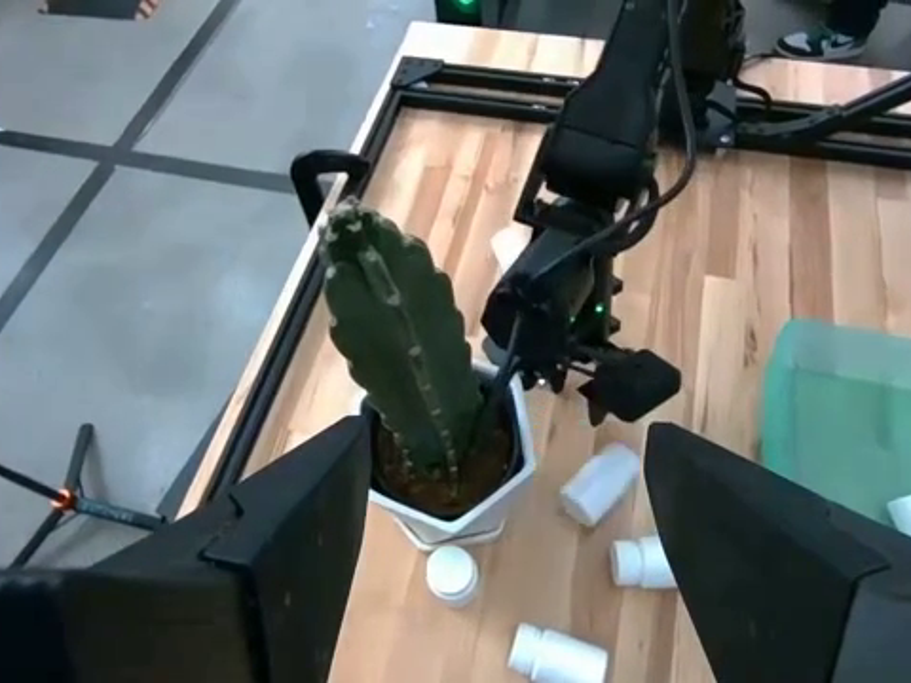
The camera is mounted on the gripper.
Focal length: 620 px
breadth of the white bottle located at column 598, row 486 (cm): 4.1
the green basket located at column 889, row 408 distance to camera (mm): 582
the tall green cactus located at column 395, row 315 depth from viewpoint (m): 0.299
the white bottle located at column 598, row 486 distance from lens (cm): 52.6
